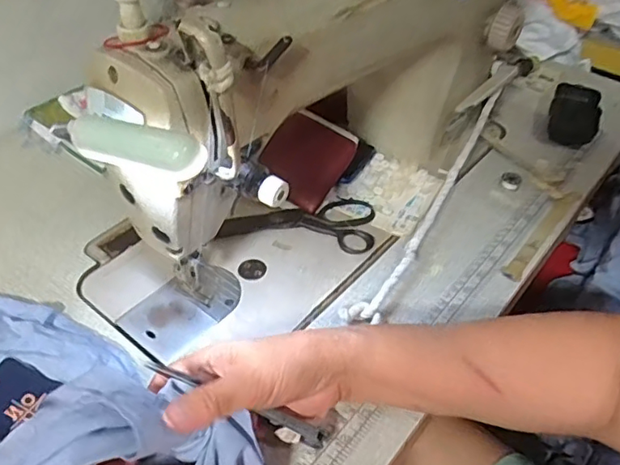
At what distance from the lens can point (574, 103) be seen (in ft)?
2.318

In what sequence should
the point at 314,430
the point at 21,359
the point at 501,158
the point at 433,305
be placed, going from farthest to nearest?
the point at 501,158, the point at 433,305, the point at 21,359, the point at 314,430

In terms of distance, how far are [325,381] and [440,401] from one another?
0.079 meters

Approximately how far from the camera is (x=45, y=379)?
0.389 m

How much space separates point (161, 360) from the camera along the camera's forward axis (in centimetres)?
41.7

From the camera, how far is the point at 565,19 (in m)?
0.785

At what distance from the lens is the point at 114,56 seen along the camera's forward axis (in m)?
0.310

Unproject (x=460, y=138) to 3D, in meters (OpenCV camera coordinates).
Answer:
(0.178, -0.111, 0.652)

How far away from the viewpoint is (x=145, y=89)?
30.1cm

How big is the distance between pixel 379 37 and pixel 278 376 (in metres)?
0.268

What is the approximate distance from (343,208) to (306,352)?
0.236m

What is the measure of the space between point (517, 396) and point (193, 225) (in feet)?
0.793

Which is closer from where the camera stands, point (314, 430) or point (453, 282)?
point (314, 430)

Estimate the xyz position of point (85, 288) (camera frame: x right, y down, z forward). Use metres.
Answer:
(-0.190, 0.048, 0.467)

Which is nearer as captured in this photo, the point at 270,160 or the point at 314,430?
the point at 314,430

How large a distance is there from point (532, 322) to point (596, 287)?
0.266 metres

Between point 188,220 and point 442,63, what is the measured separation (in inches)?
12.73

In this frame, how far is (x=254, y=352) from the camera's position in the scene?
0.336m

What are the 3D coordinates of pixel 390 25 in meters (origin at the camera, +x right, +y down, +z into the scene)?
(0.064, -0.164, 0.436)

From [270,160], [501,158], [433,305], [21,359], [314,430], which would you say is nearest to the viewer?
[314,430]

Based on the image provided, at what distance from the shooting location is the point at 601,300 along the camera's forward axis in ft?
1.917

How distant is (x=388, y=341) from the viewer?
13.77 inches

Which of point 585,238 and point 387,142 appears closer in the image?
point 387,142
